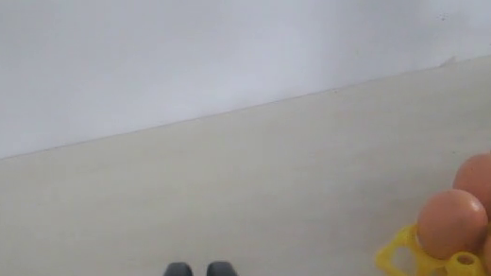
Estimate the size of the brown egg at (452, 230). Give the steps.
Real size: about 4.0 cm
Edge pixels: (443, 192), (458, 252)
Size in the image = sqrt((458 - 443)^2 + (252 - 192)^2) = 62 px
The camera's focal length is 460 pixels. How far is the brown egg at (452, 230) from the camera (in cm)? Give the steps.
Distance from the camera = focal length * real size / size in the image = 460 * 4.0 / 62 = 29.7 cm
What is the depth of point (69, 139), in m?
0.686
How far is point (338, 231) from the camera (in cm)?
41.3
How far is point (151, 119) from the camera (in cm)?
68.5
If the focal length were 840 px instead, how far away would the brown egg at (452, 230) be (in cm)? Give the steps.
Distance from the camera = focal length * real size / size in the image = 840 * 4.0 / 62 = 54.2 cm
